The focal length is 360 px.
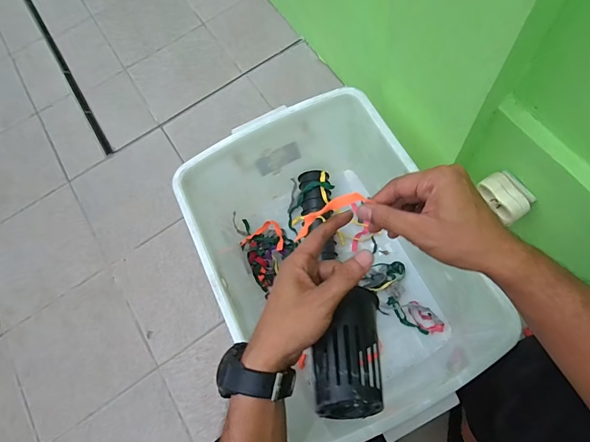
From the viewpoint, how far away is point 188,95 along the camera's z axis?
1152mm

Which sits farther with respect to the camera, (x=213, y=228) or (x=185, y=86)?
(x=185, y=86)

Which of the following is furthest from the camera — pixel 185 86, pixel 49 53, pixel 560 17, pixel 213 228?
pixel 49 53

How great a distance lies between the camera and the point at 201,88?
1.154 metres

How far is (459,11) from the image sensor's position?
455mm

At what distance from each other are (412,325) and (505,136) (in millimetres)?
435

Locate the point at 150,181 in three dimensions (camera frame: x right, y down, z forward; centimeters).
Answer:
(-39.3, -10.8, 103.8)

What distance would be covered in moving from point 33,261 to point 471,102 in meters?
1.101

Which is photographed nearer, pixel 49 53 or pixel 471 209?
pixel 471 209

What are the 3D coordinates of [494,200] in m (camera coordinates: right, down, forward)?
(0.372, -0.037, 0.646)

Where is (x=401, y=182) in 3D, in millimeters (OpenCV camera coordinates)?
(98, -35, 322)

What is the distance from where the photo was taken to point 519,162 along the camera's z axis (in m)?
0.609

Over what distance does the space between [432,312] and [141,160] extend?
34.33 inches

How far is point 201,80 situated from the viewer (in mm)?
1166

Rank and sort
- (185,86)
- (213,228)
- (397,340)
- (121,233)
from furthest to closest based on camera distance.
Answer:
(185,86)
(121,233)
(213,228)
(397,340)

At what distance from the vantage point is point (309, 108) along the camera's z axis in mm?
693

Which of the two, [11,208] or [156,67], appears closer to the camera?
[11,208]

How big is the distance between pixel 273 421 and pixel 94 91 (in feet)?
4.037

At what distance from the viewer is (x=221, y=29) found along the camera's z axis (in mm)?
1224

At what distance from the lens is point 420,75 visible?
0.609 m

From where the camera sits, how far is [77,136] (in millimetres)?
1148

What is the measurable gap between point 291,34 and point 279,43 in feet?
0.151

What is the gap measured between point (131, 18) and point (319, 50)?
0.692 m
